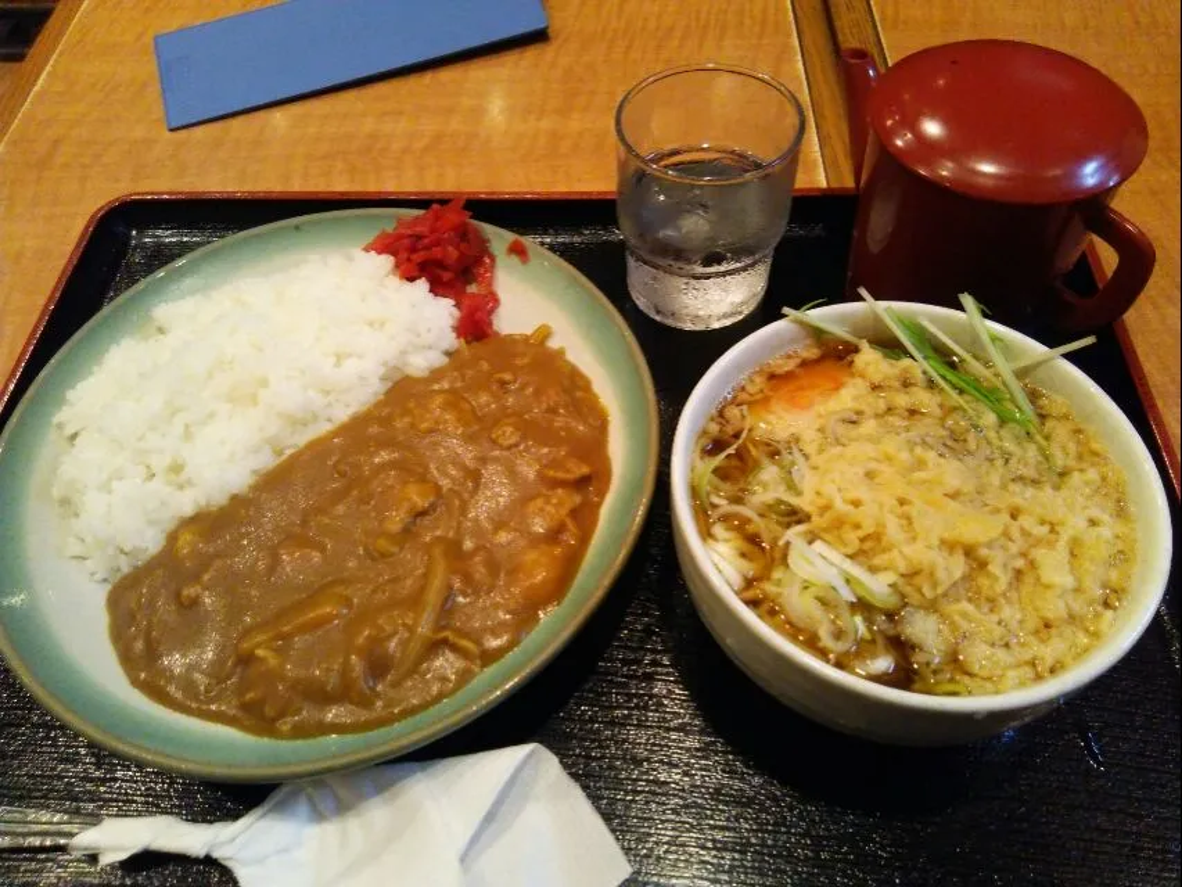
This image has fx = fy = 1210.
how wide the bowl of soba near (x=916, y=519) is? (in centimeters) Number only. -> 16.6
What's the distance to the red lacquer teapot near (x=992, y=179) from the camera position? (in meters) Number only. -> 0.440
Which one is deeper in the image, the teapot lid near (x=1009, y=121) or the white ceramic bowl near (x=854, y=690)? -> teapot lid
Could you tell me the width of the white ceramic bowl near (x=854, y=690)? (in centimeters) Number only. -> 15.3
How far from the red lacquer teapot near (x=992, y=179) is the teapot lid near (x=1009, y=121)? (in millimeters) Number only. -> 25
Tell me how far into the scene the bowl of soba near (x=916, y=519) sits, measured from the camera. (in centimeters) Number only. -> 39.2
